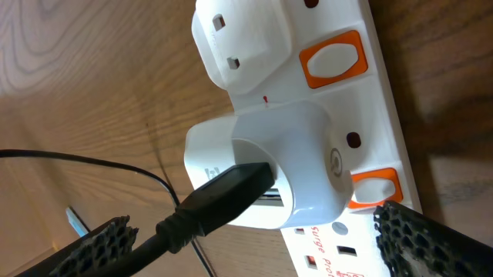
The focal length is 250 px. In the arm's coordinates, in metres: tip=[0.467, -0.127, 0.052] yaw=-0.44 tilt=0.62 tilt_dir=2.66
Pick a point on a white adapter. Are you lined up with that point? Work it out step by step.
White adapter: at (290, 51)
Where the gripper would land if lowered straight down: (248, 224)
Error right in the picture ≈ -0.001 m
Error up in the picture ≈ 0.063 m
Picture right, in the arm's axes = (cos(yaw), sin(yaw)) = (cos(-0.44), sin(-0.44)) = (0.905, -0.426)
Picture up, in the arm's axes = (-sin(yaw), cos(yaw)) = (0.426, 0.905)
Move = error right * picture right + error up * picture up = -0.001 * (0.905, -0.426) + 0.063 * (0.426, 0.905) = (0.026, 0.057) m
Goal = tip + move = (0.467, -0.127) + (0.026, 0.057) = (0.493, -0.070) m
Distance to move = sqrt(0.026^2 + 0.057^2) = 0.063 m
Lined up (within 0.02 m)? 0.063 >= 0.02, so no
